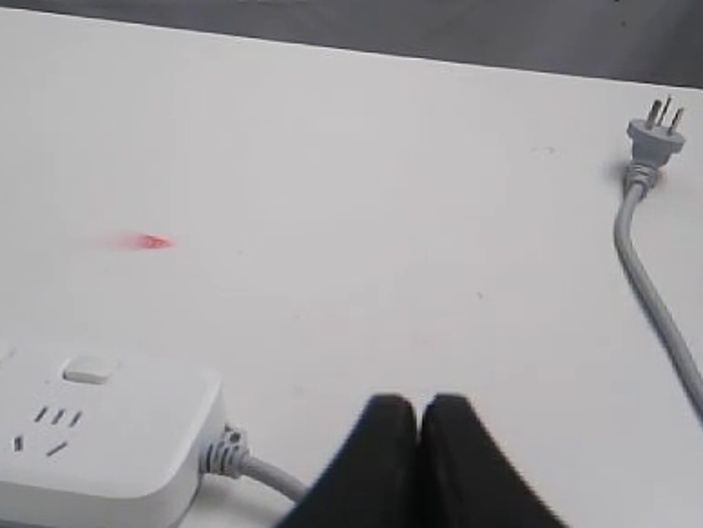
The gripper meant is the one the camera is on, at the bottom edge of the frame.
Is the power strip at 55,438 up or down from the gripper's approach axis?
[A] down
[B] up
[A]
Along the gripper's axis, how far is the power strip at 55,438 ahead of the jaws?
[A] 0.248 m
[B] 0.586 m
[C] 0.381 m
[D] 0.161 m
[D]
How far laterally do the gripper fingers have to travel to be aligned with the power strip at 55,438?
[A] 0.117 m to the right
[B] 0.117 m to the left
[B]
